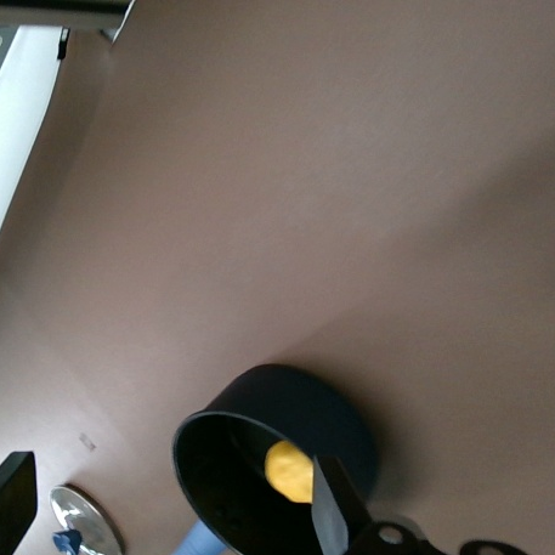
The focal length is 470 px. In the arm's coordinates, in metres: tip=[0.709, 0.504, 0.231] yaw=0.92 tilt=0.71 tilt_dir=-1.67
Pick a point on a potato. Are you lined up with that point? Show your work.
Potato: at (289, 471)
Spot straight below the gripper: (381, 258)
Gap right in the image ≈ -0.039 m
Gap up in the image ≈ -0.203 m
Image right, in the arm's axes = (cos(yaw), sin(yaw)) = (cos(0.92), sin(0.92)) = (0.606, 0.796)
Image up, in the arm's axes = (-sin(yaw), cos(yaw)) = (-0.796, 0.606)
Move = gap right × image right + gap up × image up = -0.039 × (0.606, 0.796) + (-0.203) × (-0.796, 0.606) = (0.138, -0.154) m
Target = tip + move = (0.709, 0.504) + (0.138, -0.154) = (0.847, 0.350) m
Distance to move = √(0.138² + (-0.154)²) = 0.207 m
Lined up (within 0.02 m)? 0.207 ≥ 0.02, so no
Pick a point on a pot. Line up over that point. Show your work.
Pot: at (231, 486)
Spot straight below the gripper: (381, 258)
Gap right in the image ≈ -0.097 m
Gap up in the image ≈ -0.255 m
Image right, in the arm's axes = (cos(yaw), sin(yaw)) = (cos(0.92), sin(0.92)) = (0.606, 0.796)
Image up, in the arm's axes = (-sin(yaw), cos(yaw)) = (-0.796, 0.606)
Move = gap right × image right + gap up × image up = -0.097 × (0.606, 0.796) + (-0.255) × (-0.796, 0.606) = (0.144, -0.232) m
Target = tip + move = (0.709, 0.504) + (0.144, -0.232) = (0.853, 0.272) m
Distance to move = √(0.144² + (-0.232)²) = 0.273 m
Lined up already (within 0.02 m)? 0.273 ≥ 0.02, so no
